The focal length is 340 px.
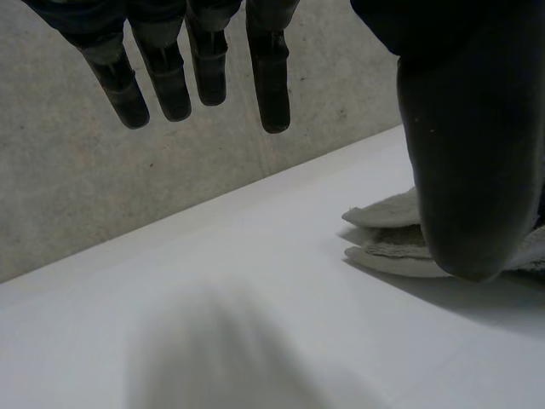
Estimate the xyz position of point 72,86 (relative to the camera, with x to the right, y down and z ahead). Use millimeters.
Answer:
(-324, -195, 534)

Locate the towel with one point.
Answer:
(383, 256)

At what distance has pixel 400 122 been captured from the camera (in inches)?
32.32

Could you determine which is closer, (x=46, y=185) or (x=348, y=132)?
(x=46, y=185)

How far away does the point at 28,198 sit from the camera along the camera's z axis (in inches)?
21.09

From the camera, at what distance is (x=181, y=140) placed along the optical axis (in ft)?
2.025

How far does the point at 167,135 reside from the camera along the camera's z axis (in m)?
0.605

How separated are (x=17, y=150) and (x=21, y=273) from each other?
20.1 cm

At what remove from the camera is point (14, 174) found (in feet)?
1.717

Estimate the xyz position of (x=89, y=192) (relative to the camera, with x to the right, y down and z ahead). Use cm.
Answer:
(-31.5, -2.6, 57.0)

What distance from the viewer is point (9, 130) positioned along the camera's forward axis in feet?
1.678

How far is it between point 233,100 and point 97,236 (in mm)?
353

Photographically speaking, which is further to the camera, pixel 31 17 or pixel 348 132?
pixel 348 132

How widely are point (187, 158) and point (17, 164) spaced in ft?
0.873

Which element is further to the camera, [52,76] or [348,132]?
[348,132]

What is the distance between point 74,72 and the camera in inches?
20.93

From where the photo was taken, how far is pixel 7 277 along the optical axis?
0.541 m

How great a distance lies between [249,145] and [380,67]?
36.9 centimetres
